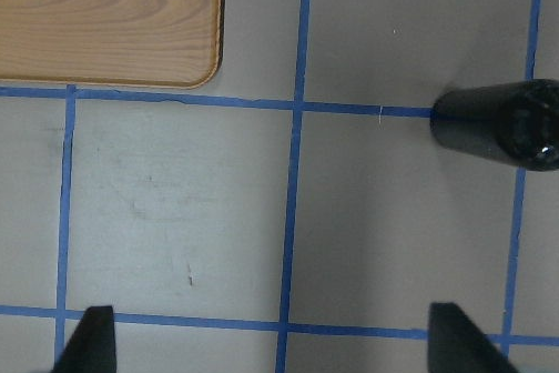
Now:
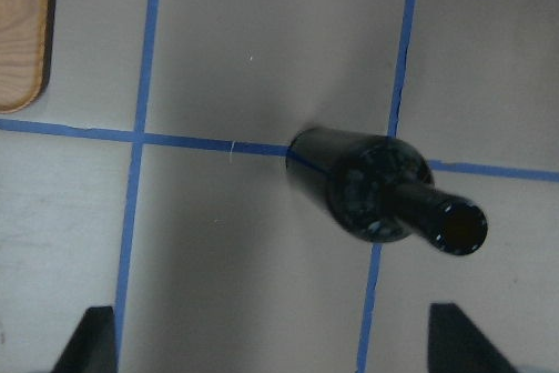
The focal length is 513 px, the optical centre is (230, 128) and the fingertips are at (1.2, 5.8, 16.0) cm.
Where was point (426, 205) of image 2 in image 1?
out of view
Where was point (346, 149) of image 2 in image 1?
[504, 95]
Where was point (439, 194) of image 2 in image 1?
out of view
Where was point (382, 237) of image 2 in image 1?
[551, 163]
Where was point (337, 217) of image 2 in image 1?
[507, 150]
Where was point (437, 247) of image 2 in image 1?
out of view
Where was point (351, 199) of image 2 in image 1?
[519, 133]
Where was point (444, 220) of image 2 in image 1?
out of view
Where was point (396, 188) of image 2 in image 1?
out of view
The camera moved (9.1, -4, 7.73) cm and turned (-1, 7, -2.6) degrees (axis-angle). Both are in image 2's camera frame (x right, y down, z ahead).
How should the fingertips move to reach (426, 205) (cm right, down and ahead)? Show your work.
In image 1: out of view, so can't triangulate
Depth by eye ≈ 26.1 cm
Right of the camera = (x − centre x) × depth ÷ focal length = (426 − 230) × 26.1 ÷ 513 = 10.0 cm
Down from the camera = (y − centre y) × depth ÷ focal length = (205 − 128) × 26.1 ÷ 513 = 3.9 cm
From the fingertips = (right, down, depth) − fingertips = (10.0, 3.9, 26.1) − (1.2, 5.8, 16.0) = (8.8, -1.9, 10.1) cm
Between the fingers? no
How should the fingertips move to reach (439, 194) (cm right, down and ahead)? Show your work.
In image 1: out of view, so can't triangulate
Depth by eye ≈ 26.3 cm
Right of the camera = (x − centre x) × depth ÷ focal length = (439 − 230) × 26.3 ÷ 513 = 10.7 cm
Down from the camera = (y − centre y) × depth ÷ focal length = (194 − 128) × 26.3 ÷ 513 = 3.4 cm
From the fingertips = (right, down, depth) − fingertips = (10.7, 3.4, 26.3) − (1.2, 5.8, 16.0) = (9.5, -2.4, 10.3) cm
Between the fingers? no
